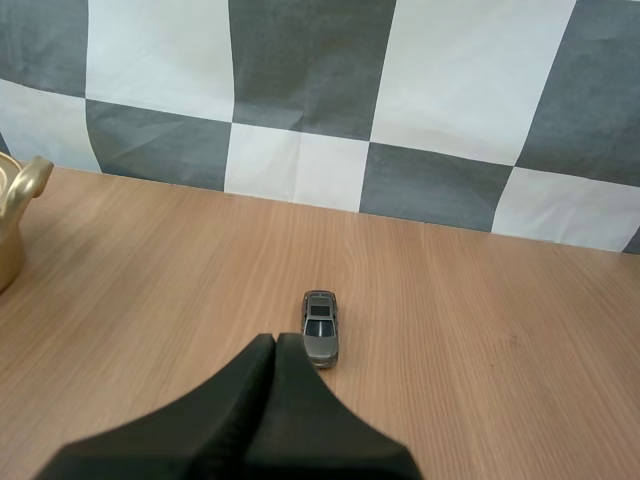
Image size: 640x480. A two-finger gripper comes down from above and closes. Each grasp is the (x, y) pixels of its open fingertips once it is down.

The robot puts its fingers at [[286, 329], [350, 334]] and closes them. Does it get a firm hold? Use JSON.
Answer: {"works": true}

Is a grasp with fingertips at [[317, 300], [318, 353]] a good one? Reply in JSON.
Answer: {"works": false, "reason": "finger_hits_object"}

